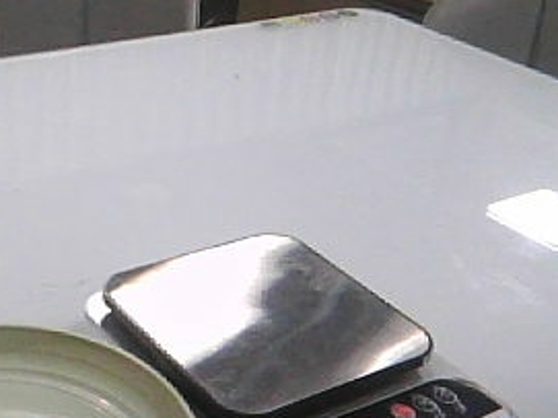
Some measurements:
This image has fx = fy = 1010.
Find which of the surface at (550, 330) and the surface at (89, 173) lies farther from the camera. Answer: the surface at (89, 173)
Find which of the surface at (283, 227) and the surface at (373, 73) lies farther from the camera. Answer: the surface at (373, 73)
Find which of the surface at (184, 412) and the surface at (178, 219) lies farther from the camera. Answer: the surface at (178, 219)
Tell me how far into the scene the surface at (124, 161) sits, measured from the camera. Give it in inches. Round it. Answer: roughly 31 inches
